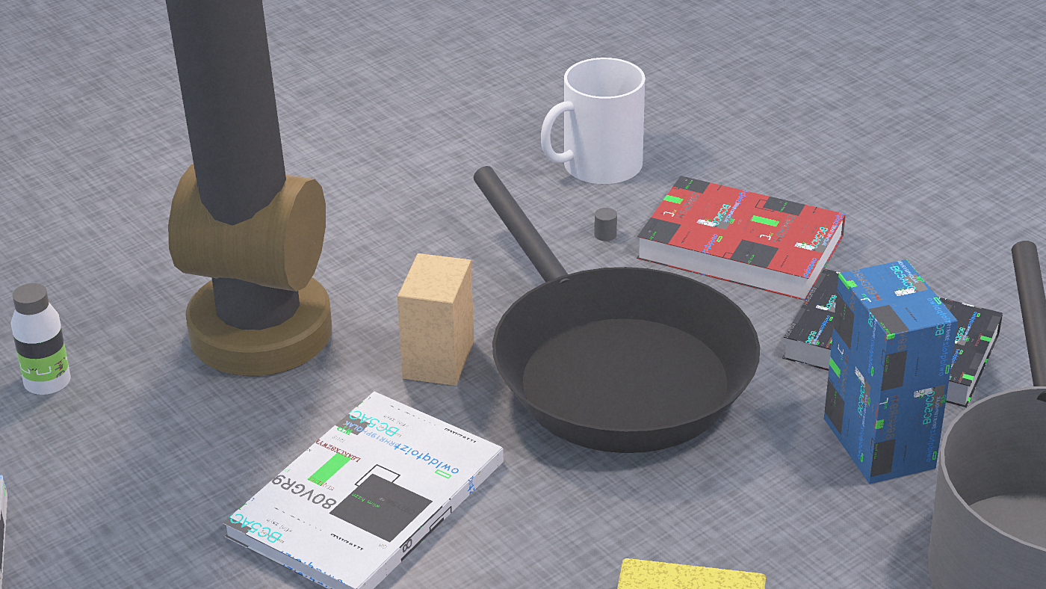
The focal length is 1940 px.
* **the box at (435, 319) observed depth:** 6 feet
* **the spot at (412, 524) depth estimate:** 5 feet
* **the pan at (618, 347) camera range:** 6 feet
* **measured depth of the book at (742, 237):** 6 feet
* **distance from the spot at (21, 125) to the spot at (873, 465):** 3 feet
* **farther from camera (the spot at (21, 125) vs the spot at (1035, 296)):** the spot at (21, 125)
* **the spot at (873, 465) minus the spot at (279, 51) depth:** -2 feet
